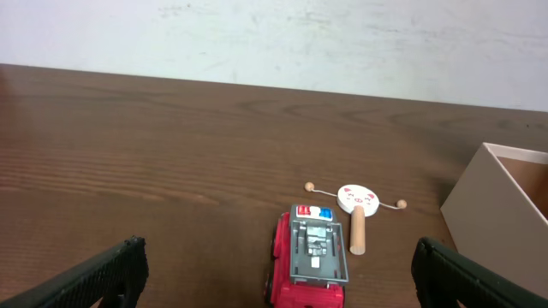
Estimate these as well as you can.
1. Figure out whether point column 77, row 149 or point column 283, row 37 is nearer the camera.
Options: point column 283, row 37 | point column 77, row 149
point column 77, row 149
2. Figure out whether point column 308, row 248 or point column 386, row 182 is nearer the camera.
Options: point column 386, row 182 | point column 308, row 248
point column 308, row 248
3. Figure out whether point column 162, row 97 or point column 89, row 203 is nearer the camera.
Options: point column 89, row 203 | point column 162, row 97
point column 89, row 203
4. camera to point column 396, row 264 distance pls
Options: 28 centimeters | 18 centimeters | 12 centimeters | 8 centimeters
28 centimeters
